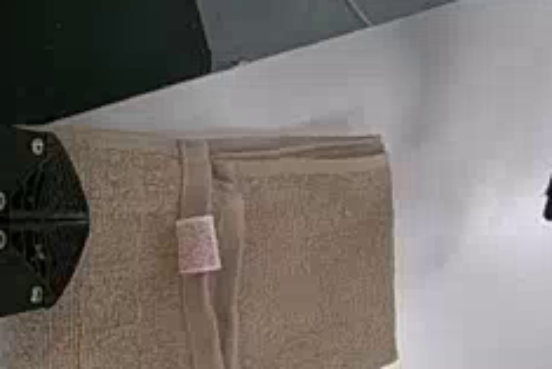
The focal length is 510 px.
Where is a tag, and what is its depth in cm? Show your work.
Position in the image: (193, 229)
Opposite edges: (196, 217), (200, 271)
Apparent size = √((200 − 196)² + (271 − 217)²) = 54 px
Real size ≈ 2.7 cm
Distance from the camera = focal length × real size ÷ apparent size = 510 × 2.7 ÷ 54 = 25.5 cm
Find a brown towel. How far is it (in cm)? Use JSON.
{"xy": [165, 353], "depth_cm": 27.3}
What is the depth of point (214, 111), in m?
0.318
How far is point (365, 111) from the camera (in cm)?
39.9
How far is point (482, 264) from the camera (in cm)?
51.5
